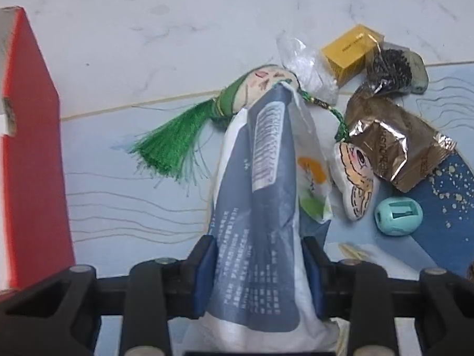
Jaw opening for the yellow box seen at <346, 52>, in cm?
3.7 centimeters
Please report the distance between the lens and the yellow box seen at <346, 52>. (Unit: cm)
34.6 centimeters
